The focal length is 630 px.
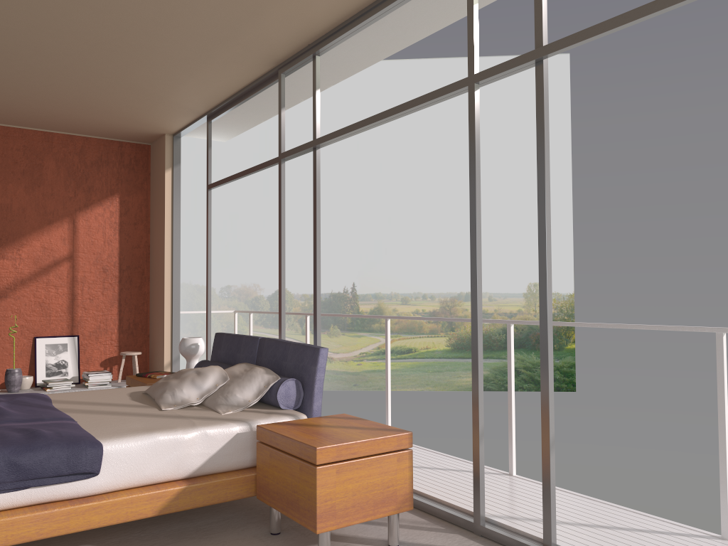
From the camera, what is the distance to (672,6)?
2.47 meters

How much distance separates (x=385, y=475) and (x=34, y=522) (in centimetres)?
158

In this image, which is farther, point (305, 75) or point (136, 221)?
point (136, 221)

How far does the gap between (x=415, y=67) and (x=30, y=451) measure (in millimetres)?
23391

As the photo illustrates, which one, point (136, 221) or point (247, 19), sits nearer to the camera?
point (247, 19)

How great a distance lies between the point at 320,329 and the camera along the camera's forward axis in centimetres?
474

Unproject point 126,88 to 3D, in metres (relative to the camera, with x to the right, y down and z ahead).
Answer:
(-2.17, -1.69, 5.76)

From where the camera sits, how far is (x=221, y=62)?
16.8 feet

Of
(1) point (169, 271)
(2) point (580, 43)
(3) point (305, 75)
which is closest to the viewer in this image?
(2) point (580, 43)

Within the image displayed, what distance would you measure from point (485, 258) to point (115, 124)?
18357 millimetres

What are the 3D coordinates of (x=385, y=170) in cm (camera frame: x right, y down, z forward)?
(83, -394, 2418)

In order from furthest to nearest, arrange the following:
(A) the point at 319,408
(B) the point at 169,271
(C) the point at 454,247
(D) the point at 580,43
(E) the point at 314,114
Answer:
(C) the point at 454,247, (B) the point at 169,271, (E) the point at 314,114, (A) the point at 319,408, (D) the point at 580,43

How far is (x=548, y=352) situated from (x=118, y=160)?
625cm

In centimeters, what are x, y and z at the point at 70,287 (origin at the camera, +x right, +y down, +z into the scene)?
(-338, 17, 724)

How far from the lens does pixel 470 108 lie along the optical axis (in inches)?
133

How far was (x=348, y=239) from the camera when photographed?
24208mm

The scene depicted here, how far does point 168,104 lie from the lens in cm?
623

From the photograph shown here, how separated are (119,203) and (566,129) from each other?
19789mm

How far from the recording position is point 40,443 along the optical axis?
9.43ft

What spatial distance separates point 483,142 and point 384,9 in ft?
67.7

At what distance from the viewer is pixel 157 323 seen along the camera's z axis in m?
7.48

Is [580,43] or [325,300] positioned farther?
[325,300]

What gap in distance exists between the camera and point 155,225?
761 centimetres
